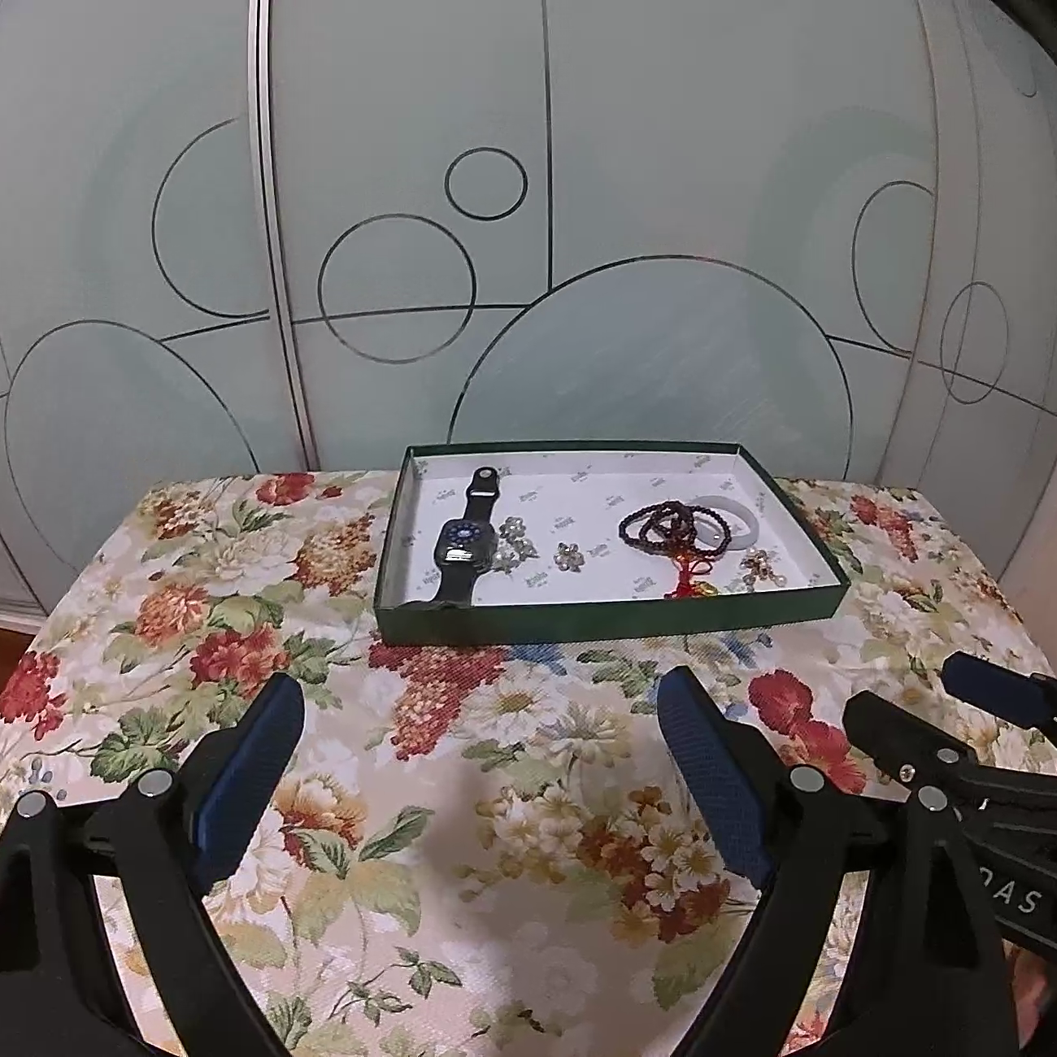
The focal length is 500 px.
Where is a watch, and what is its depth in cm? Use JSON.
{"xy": [467, 541], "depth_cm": 35.7}
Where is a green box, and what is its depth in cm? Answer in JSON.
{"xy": [585, 482], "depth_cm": 45.2}
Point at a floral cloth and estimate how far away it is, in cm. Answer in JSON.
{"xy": [481, 860], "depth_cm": 19.9}
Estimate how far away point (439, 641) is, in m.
0.302
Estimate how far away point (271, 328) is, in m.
0.434
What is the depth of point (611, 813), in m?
0.214
